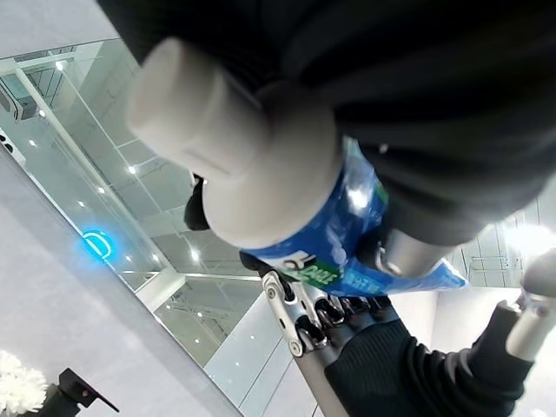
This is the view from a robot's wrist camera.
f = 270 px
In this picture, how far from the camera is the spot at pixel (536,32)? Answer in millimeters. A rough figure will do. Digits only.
39
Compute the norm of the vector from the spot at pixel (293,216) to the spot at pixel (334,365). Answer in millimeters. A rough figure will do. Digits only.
100
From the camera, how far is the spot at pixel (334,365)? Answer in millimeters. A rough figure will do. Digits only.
133
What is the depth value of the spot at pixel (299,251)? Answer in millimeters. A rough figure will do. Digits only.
74
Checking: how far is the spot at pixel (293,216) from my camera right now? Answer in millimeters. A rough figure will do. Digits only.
66
